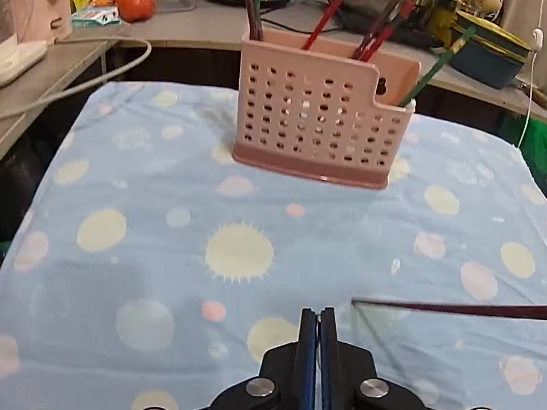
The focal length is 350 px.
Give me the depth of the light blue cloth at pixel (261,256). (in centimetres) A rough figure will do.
31 cm.

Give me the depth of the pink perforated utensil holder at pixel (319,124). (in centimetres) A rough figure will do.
36 cm.

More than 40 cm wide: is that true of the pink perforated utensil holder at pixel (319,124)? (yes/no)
No.

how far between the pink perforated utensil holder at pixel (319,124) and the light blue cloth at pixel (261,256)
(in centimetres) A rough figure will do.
15 cm.

